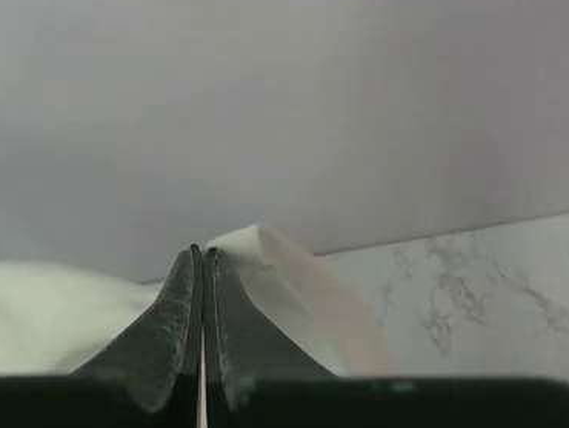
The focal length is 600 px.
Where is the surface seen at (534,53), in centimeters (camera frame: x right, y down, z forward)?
(18.6, -12.1, 46.8)

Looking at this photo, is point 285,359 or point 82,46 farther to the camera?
point 82,46

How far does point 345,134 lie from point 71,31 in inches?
10.12

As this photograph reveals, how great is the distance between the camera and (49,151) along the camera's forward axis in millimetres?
600

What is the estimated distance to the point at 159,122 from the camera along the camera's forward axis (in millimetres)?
552

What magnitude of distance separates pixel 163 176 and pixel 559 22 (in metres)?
0.39

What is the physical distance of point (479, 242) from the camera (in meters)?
0.68

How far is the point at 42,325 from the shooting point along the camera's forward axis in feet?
0.70

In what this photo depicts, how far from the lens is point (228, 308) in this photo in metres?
0.10

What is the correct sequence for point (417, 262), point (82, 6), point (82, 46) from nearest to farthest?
point (82, 6) → point (82, 46) → point (417, 262)

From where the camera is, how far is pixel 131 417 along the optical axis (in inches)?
1.60

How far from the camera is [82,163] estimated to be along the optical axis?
617mm

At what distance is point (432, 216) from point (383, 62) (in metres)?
0.24

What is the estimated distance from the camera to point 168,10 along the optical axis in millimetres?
438

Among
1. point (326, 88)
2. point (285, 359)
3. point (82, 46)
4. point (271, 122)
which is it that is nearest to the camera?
point (285, 359)

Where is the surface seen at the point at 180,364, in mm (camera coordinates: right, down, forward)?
(-14, 20, 81)

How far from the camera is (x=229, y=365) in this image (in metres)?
0.08

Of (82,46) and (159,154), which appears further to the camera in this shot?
(159,154)

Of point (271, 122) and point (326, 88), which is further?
point (271, 122)

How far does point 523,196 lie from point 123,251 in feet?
1.59

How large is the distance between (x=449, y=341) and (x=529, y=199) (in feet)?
0.54

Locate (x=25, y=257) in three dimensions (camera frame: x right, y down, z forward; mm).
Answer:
(-367, 63, 820)

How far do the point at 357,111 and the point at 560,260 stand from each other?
27.0 centimetres
